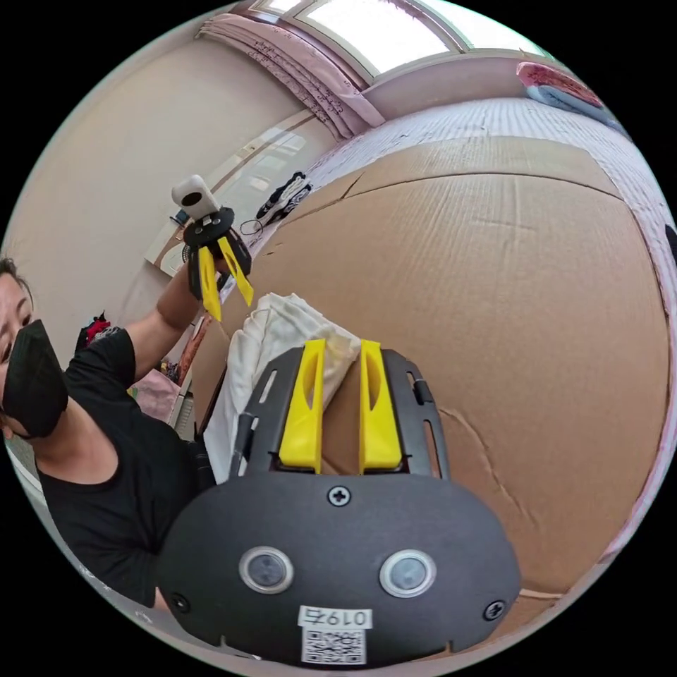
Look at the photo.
Which is at less depth: the surface at (x=387, y=276) or the surface at (x=290, y=304)?
The surface at (x=387, y=276).
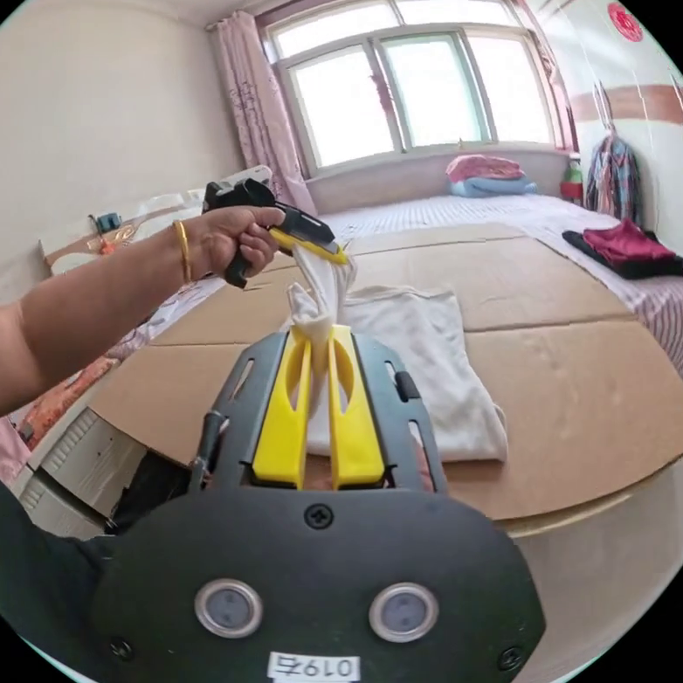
Which is at less depth: the surface at (x=417, y=357) or the surface at (x=365, y=112)?
The surface at (x=417, y=357).
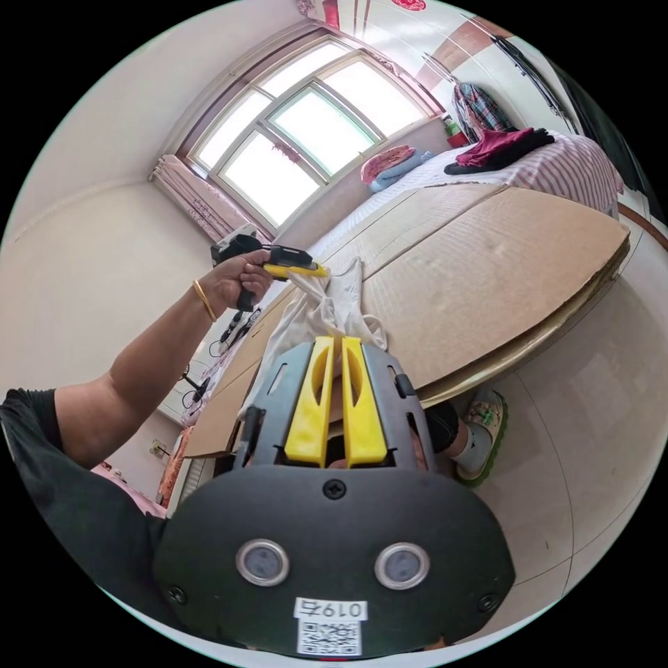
Which is at less depth: the surface at (x=440, y=396) or the surface at (x=321, y=204)?
The surface at (x=440, y=396).
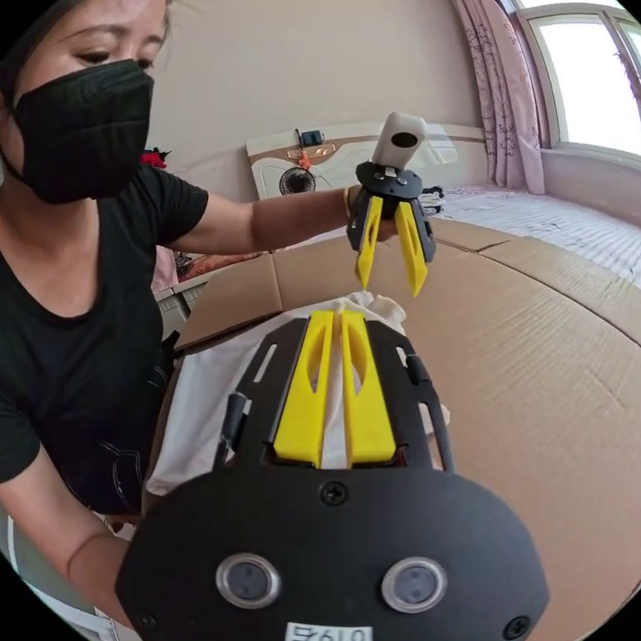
Which is at less depth: the surface at (x=173, y=374) or the surface at (x=470, y=196)?
The surface at (x=173, y=374).
